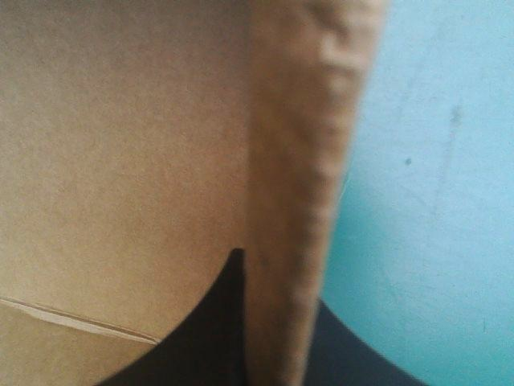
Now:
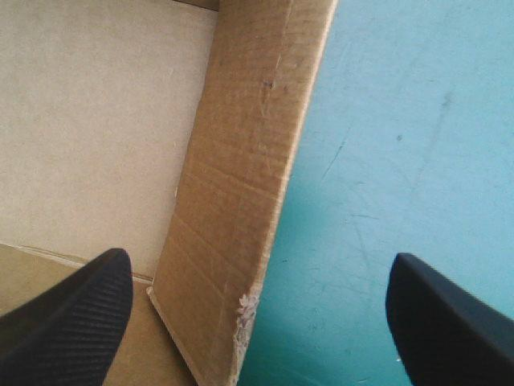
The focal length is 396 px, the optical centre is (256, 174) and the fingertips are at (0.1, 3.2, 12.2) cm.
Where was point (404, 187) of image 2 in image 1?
[422, 212]
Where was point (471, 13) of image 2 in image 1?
[467, 21]
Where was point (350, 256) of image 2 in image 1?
[376, 293]
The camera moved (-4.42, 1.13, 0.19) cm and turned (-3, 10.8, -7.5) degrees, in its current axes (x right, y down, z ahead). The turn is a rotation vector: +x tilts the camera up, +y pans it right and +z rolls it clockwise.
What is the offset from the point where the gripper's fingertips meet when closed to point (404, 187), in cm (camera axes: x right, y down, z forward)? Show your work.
In image 1: (422, 212)
Lens distortion: small
Corrected for the turn = (422, 212) rotated by (3, -10.8, 7.5) degrees = (335, 205)
Disparity in x = 335 − 404 = -69 px
Pixels from centre = 335 − 256 = 79 px
Depth = (focal length × move right − pixels from centre × move ahead) / disparity = (396 × (-4.42) − 79 × 0.19) / (-69) = (-1750.32 − 15.01) / (-69) = -1765.33 / (-69) = 25.6 cm
Right of the camera = (x − centre x) × depth / focal length = (404 − 256) × 25.6 / 396 = 9.6 cm
Down from the camera = (y − centre y) × depth / focal length = (187 − 174) × 25.6 / 396 = 0.8 cm
From the fingertips = (right, down, depth) − fingertips = (9.6, 0.8, 25.6) − (0.1, 3.2, 12.2) = (9.5, -2.4, 13.4) cm
Would the fingertips close on that exact spot? no
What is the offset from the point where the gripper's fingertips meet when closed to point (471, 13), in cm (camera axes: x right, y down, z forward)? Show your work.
In image 1: (467, 21)
Lens distortion: small
Corrected for the turn = (467, 21) rotated by (3, -10.8, 7.5) degrees = (400, 33)
Disparity in x = 400 − 471 = -71 px
Pixels from centre = 400 − 256 = 144 px
Depth = (focal length × move right − pixels from centre × move ahead) / disparity = (396 × (-4.42) − 144 × 0.19) / (-71) = (-1750.32 − 27.36) / (-71) = -1777.68 / (-71) = 25.0 cm
Right of the camera ≈ 13.4 cm
Down from the camera ≈ -10.1 cm
From the fingertips = (right, down, depth) − fingertips = (13.4, -10.1, 25.0) − (0.1, 3.2, 12.2) = (13.3, -13.3, 12.8) cm
Would the fingertips close on that exact spot? no
